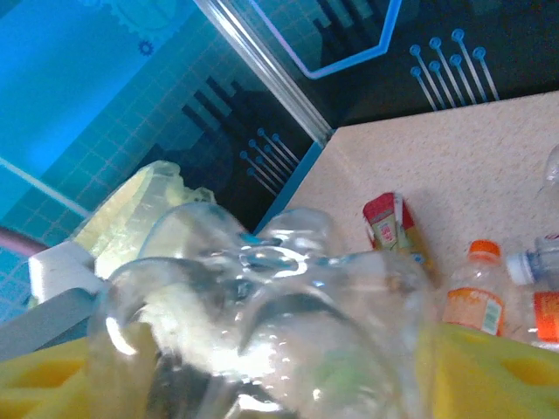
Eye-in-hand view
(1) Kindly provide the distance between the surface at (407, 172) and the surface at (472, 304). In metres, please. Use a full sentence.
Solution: The surface at (472, 304) lies at a distance from the surface at (407, 172) of about 0.309 m.
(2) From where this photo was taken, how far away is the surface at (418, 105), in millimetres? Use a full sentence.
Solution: The surface at (418, 105) sits 665 mm from the camera.
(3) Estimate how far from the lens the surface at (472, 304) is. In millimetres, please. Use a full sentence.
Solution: The depth of the surface at (472, 304) is 325 mm.
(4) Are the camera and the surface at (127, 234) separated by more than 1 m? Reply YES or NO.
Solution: NO.
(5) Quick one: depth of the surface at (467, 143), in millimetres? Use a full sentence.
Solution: Measured from the camera, the surface at (467, 143) is 536 mm away.
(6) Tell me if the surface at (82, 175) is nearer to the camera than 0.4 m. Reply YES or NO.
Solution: NO.
